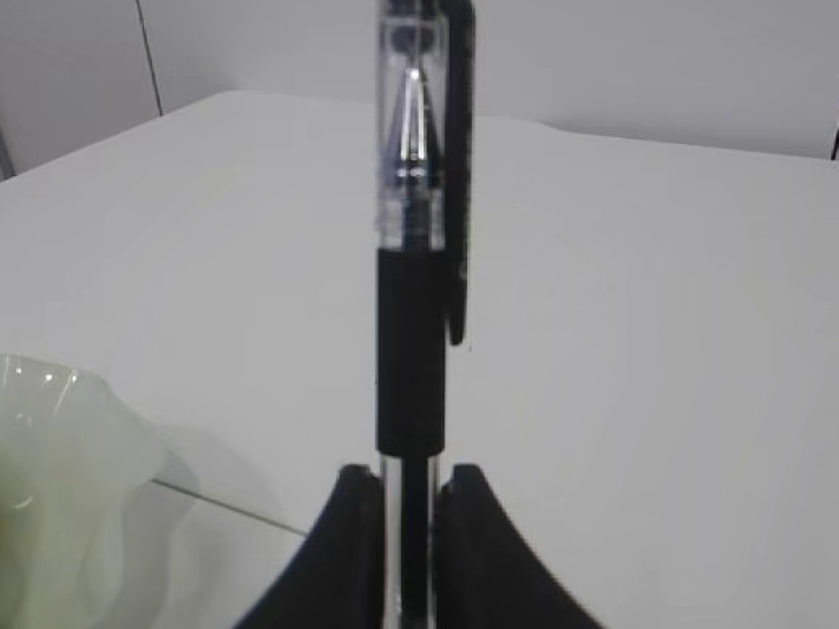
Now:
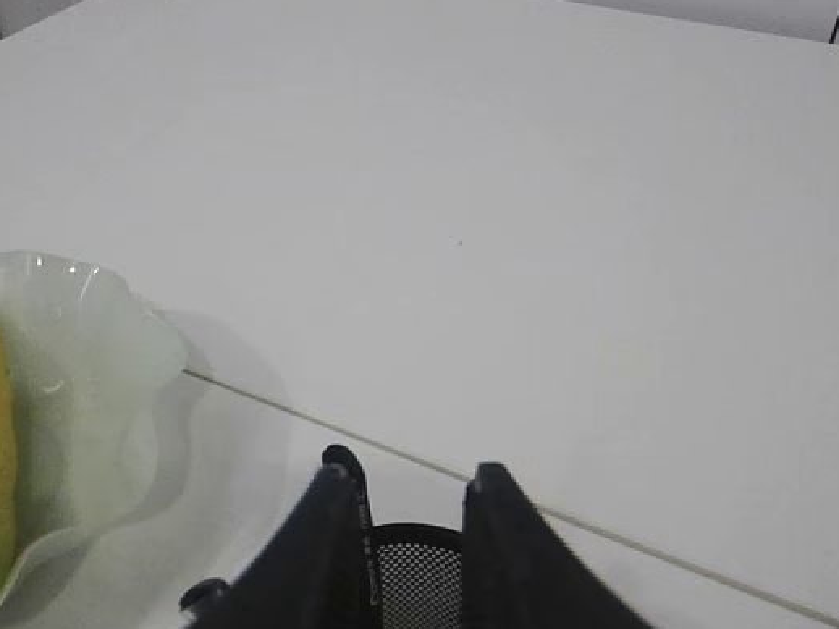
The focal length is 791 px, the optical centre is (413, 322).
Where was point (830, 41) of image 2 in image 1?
[830, 158]
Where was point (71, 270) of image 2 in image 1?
[49, 378]
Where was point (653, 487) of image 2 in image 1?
[702, 603]
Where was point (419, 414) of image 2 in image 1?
hidden
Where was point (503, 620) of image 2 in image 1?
on the gripper
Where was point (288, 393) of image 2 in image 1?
[281, 507]
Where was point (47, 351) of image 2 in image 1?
[17, 465]
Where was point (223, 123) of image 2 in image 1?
[226, 246]
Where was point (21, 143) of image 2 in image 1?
[21, 269]
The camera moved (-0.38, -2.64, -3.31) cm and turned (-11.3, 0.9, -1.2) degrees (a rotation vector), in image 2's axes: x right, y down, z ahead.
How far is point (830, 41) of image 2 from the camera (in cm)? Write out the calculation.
Same point in image 1: (830, 158)
Lens distortion: small
With the camera's turn undone = (830, 158) rotated by (11.3, -0.9, 1.2) degrees = (845, -2)
Shift in y = -2 - 41 = -43 px
Pixels from centre = -2 - 322 = -324 px
Depth = (focal length · move down - pixels from centre · move ahead) / shift = (791 · (-2.64) - (-324) · (-3.31)) / (-43) = (-2088.24 - 1072.44) / (-43) = -3160.68 / (-43) = 73.5 cm
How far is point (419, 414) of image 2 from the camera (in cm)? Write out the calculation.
Same point in image 1: hidden, so can't triangulate
Depth ≈ 39.5 cm
